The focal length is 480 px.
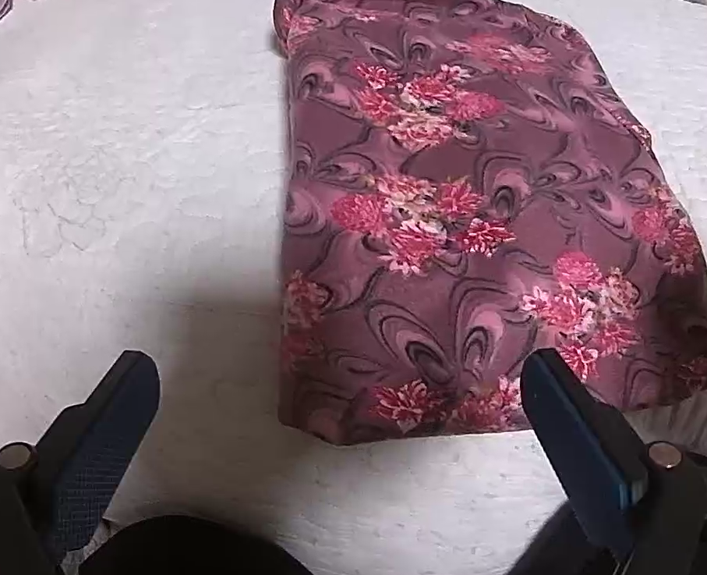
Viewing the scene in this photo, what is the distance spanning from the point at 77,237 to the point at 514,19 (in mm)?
319

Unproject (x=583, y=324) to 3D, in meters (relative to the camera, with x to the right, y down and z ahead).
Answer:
(0.098, 0.018, 0.189)

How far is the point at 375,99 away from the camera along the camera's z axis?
0.23 meters

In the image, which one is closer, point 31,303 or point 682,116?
point 31,303

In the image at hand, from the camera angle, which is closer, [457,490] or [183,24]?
[457,490]

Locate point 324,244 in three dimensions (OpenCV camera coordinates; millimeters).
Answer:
(-12, -18, 198)

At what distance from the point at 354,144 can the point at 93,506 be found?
0.608 feet

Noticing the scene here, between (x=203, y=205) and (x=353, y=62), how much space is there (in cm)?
11.5

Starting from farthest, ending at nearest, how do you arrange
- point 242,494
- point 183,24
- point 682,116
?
1. point 183,24
2. point 682,116
3. point 242,494

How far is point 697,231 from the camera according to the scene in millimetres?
246

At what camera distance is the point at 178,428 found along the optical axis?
200 millimetres

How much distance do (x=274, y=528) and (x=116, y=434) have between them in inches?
4.88

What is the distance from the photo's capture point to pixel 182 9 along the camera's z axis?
14.88 inches

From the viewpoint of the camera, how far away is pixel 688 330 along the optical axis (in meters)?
0.19

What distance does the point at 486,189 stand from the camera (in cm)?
20.7

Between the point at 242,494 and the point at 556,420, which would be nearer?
the point at 556,420

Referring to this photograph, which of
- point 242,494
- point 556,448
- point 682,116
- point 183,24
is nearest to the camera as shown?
point 556,448

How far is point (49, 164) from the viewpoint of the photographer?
10.93 inches

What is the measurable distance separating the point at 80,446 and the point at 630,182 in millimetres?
248

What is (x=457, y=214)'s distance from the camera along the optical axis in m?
0.20

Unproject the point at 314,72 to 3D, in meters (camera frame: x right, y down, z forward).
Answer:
(-0.021, -0.115, 0.239)

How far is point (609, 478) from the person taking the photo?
0.07 meters

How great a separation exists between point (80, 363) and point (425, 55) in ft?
0.82
